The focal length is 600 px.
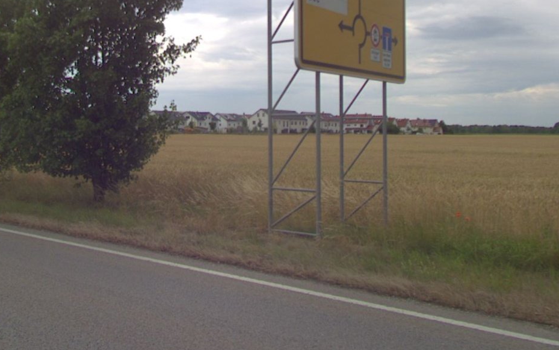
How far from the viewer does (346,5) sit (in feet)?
28.1

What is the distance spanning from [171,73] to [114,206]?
2.98 meters

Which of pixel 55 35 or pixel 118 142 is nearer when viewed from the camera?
pixel 55 35

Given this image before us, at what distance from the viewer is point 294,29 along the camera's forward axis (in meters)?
7.53

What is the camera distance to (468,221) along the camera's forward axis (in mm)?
10953

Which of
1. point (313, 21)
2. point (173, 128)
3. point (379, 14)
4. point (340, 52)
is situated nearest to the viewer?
point (313, 21)

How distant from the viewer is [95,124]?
10880 millimetres

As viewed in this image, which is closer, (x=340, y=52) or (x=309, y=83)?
(x=309, y=83)

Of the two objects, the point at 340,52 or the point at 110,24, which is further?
the point at 110,24

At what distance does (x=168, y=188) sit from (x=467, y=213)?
274 inches

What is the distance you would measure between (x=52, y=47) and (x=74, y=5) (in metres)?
0.87

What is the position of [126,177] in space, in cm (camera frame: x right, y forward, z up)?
(-309, 1194, -7)

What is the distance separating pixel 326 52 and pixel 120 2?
219 inches

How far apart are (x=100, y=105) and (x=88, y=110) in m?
0.35

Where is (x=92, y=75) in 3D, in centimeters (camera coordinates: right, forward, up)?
(-402, 1241, 208)

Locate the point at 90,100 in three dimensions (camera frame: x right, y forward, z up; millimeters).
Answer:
(-3582, 11012, 1368)

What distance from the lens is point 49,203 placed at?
1155cm

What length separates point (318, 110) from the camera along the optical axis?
8135 mm

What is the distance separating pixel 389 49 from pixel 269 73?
2.41 m

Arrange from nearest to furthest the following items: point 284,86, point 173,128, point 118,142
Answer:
point 284,86 → point 118,142 → point 173,128

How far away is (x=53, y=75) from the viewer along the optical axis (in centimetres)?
1076

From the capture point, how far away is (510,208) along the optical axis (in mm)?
10941

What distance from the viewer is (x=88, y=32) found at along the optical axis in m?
10.4
